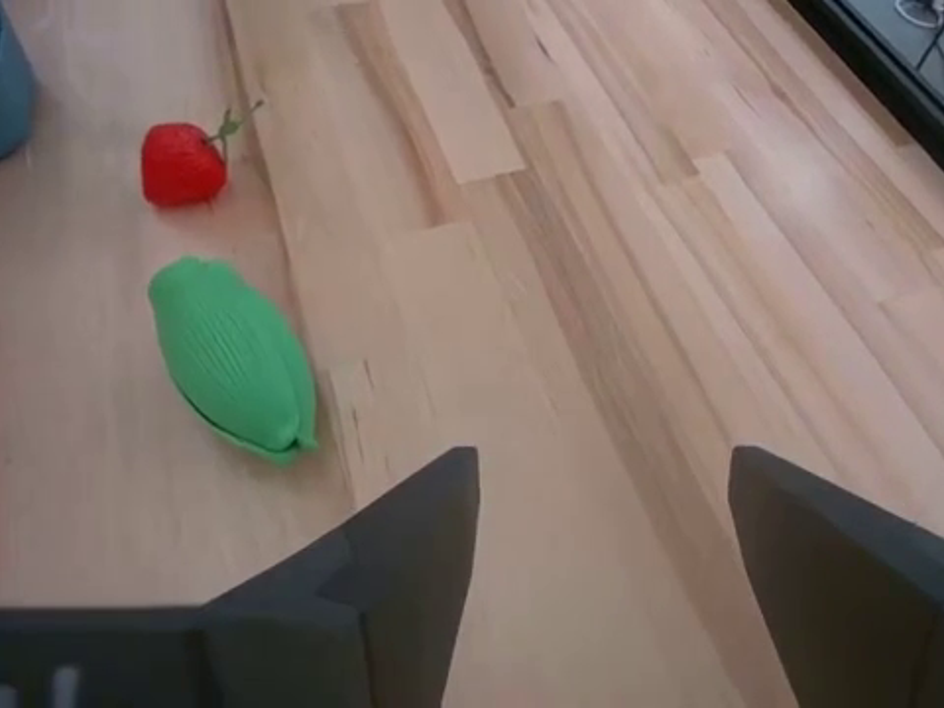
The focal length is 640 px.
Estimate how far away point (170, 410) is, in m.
0.266
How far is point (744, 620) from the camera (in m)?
0.248
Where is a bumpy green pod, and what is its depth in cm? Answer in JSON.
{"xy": [233, 351], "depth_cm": 23.9}
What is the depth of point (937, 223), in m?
0.371
